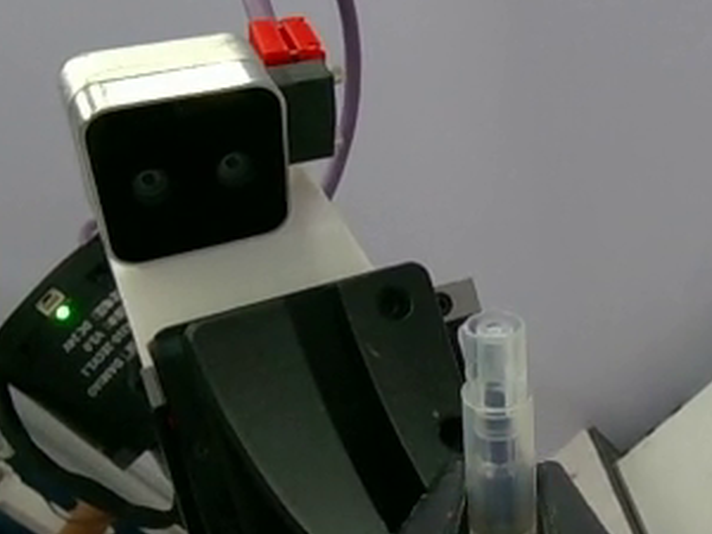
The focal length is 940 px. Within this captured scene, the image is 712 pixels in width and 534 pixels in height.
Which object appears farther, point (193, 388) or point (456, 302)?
point (456, 302)

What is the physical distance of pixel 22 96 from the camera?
0.722 metres

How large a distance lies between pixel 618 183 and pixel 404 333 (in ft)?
1.871

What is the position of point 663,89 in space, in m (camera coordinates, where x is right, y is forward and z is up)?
(0.235, 0.702, 0.137)

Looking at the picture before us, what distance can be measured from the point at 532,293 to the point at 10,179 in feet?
1.324

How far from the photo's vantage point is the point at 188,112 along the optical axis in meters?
0.198

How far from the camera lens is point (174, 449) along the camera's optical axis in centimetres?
21.0

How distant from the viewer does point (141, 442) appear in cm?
27.8

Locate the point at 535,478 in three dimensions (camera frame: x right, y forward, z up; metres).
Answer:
(0.025, 0.128, -0.030)

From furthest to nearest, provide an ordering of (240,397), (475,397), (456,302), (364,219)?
1. (364,219)
2. (456,302)
3. (240,397)
4. (475,397)

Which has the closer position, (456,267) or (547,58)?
(547,58)

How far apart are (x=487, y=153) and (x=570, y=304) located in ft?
0.478

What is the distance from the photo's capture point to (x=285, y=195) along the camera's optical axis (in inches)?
8.66

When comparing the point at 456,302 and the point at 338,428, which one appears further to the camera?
the point at 456,302

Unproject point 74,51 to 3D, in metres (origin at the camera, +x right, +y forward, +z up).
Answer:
(-0.193, 0.710, 0.150)

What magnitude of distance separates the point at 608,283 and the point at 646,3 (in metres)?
0.220

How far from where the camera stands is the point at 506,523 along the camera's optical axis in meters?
0.126

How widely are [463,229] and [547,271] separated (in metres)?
0.078

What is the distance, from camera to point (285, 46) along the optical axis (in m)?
0.234

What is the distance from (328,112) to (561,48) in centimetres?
51.3

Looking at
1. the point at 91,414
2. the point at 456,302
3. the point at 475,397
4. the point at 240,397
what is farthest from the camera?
the point at 91,414

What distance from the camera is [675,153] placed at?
71.7cm

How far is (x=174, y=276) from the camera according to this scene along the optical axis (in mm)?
217
